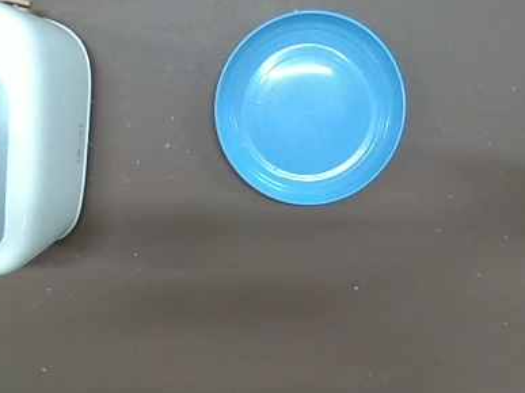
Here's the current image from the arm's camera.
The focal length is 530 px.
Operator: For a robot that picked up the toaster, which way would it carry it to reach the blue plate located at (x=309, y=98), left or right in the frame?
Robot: right
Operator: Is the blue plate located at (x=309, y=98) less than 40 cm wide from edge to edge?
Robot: Yes
